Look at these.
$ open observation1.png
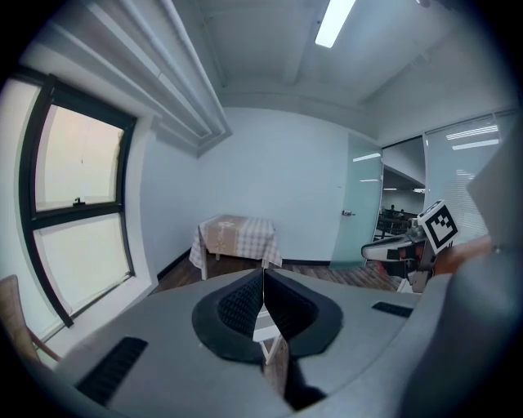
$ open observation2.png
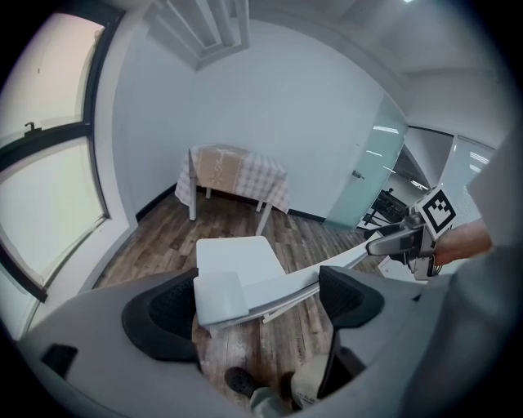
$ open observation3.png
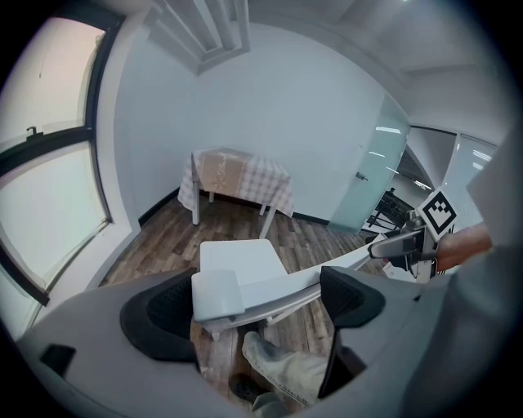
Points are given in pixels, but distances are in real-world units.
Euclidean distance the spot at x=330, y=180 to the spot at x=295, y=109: 109 centimetres
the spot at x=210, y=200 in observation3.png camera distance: 163 centimetres
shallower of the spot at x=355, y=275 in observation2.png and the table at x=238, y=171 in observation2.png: The spot at x=355, y=275 in observation2.png
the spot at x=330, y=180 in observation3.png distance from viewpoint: 169 centimetres
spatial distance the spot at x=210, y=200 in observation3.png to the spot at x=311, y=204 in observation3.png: 148 centimetres
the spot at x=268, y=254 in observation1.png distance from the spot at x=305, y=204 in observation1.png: 104 centimetres
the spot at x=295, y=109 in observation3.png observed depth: 120 centimetres
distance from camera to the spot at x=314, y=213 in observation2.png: 204 centimetres
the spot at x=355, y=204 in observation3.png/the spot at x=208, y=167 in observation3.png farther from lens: The spot at x=355, y=204 in observation3.png
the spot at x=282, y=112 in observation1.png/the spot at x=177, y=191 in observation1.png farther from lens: The spot at x=282, y=112 in observation1.png
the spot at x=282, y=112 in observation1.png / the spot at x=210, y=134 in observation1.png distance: 120 centimetres
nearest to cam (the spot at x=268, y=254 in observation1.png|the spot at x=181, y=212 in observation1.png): The spot at x=268, y=254 in observation1.png
